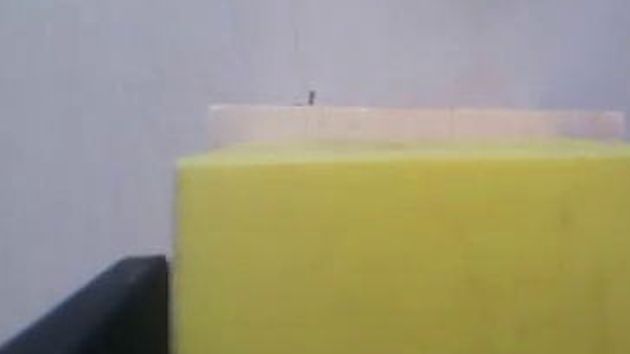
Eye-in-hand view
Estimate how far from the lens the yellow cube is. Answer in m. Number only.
0.100

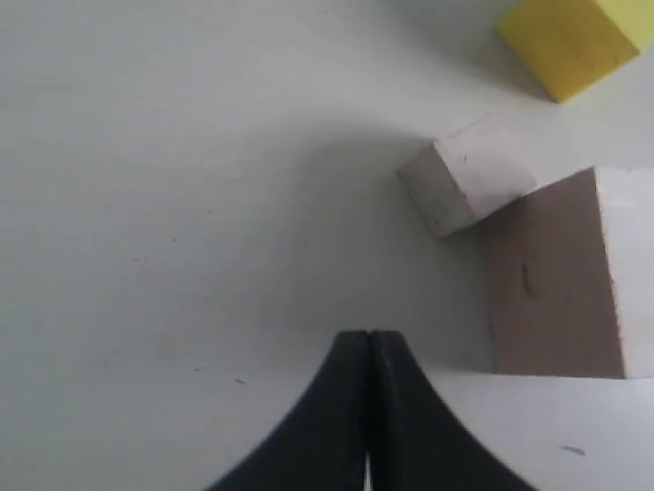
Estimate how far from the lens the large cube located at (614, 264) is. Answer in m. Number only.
0.209

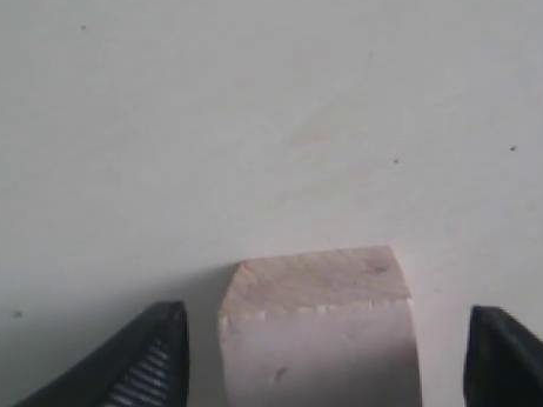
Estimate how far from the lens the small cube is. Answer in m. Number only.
0.112

